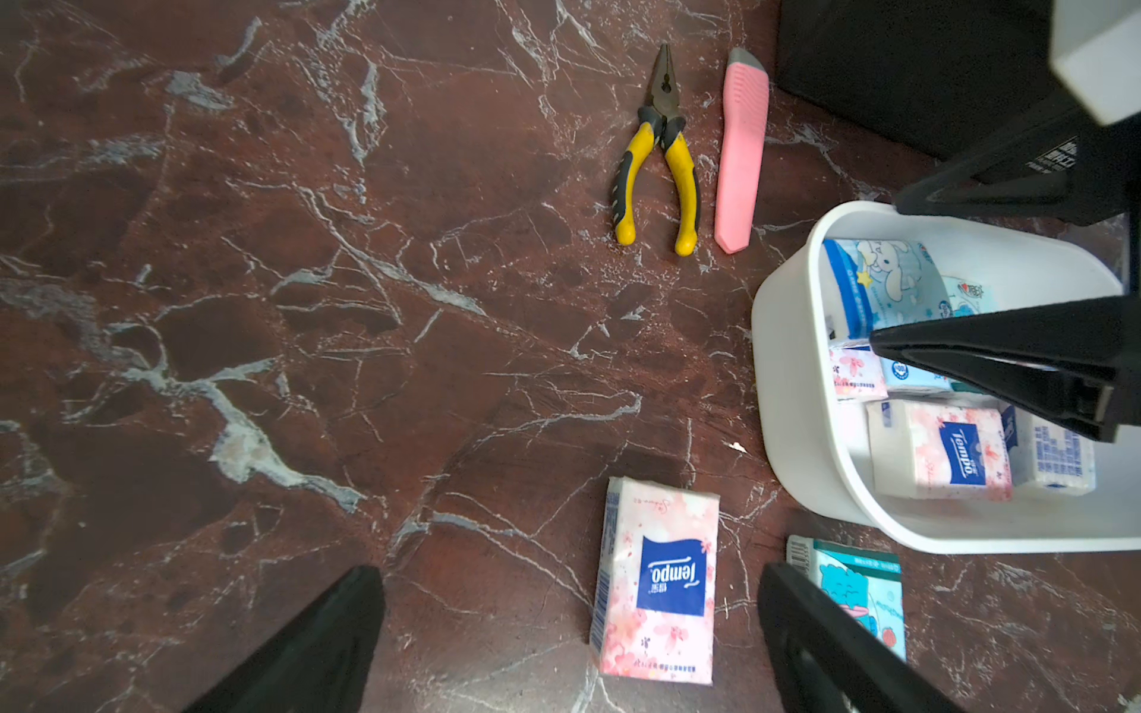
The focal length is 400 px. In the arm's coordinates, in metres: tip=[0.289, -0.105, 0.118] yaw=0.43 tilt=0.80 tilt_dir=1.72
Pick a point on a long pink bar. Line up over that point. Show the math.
Long pink bar: at (741, 154)
Spot straight below the gripper: (509, 530)
Error right in the image ~ 0.149 m
Error up in the image ~ 0.224 m
Image right, in the arm's axes = (cos(yaw), sin(yaw)) = (cos(0.43), sin(0.43)) = (0.909, 0.417)
Image up, in the arm's axes = (-sin(yaw), cos(yaw)) = (-0.417, 0.909)
Move = error right * image right + error up * image up = 0.149 * (0.909, 0.417) + 0.224 * (-0.417, 0.909) = (0.042, 0.266) m
Goal = tip + move = (0.289, -0.105) + (0.042, 0.266) = (0.331, 0.161) m
Length of the move = sqrt(0.042**2 + 0.266**2) = 0.269 m
Lined up already (within 0.02 m)? 0.269 >= 0.02, so no
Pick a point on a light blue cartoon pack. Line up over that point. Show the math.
Light blue cartoon pack: at (878, 291)
Spot straight below the gripper: (509, 530)
Error right in the image ~ 0.179 m
Error up in the image ~ 0.110 m
Image right, in the arm's axes = (cos(yaw), sin(yaw)) = (cos(0.43), sin(0.43)) = (0.909, 0.417)
Image up, in the arm's axes = (-sin(yaw), cos(yaw)) = (-0.417, 0.909)
Move = error right * image right + error up * image up = 0.179 * (0.909, 0.417) + 0.110 * (-0.417, 0.909) = (0.117, 0.175) m
Goal = tip + move = (0.289, -0.105) + (0.117, 0.175) = (0.406, 0.070) m
Length of the move = sqrt(0.117**2 + 0.175**2) = 0.211 m
Lined up already (within 0.02 m)? 0.211 >= 0.02, so no
